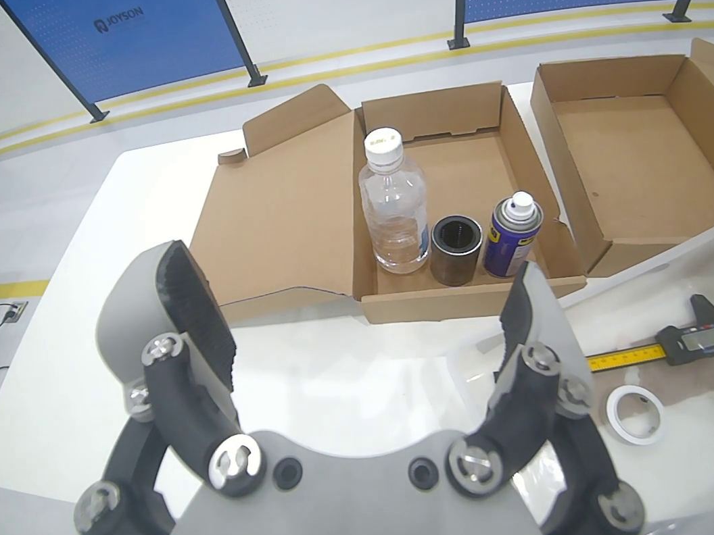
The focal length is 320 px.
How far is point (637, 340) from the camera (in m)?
0.304
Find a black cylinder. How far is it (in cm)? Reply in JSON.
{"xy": [456, 239], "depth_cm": 34.1}
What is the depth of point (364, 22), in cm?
213.2
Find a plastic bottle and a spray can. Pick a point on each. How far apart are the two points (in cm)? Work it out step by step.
Plastic bottle: pixel (393, 187), depth ≈ 29.6 cm
Spray can: pixel (516, 219), depth ≈ 28.9 cm
Gap in the image plane ≈ 11.4 cm
Depth gap = 29.6 − 28.9 = 0.7 cm
Straight-line distance = √(gap in the image plane² + depth gap²) = √(11.4² + 0.7²) = 11.4 cm
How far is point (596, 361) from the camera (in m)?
0.296
